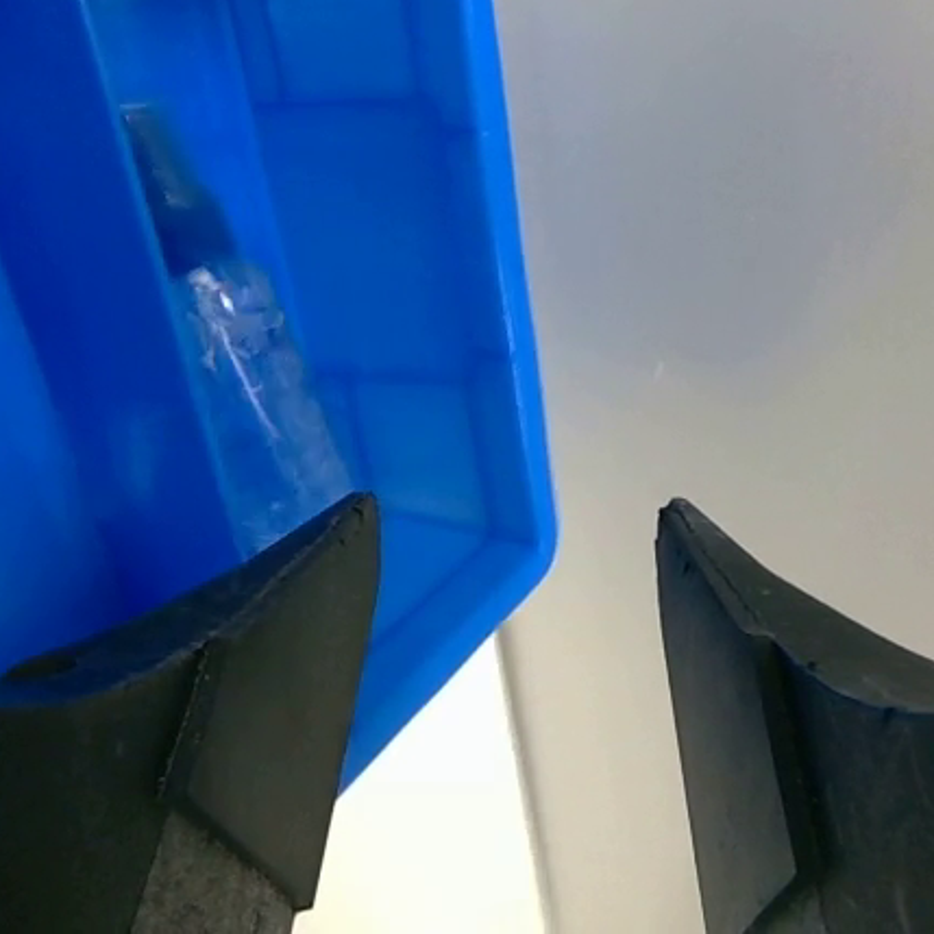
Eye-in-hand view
Along the approach direction, how far is the bottle at (279, 460) past the fingertips (mm)? Leave out the unit. -> 61
Along the approach direction, how far is the blue tray at (29, 497) past the fingertips (mm)? Leave out the unit. -> 28
What left-right shift would put the TCP in line with the blue tray at (29, 497) (mm)? Leave out the unit. Positive means left. -> 115
Gripper aimed at the bottle at (279, 460), within 40 mm? Reply YES or NO. -> NO.
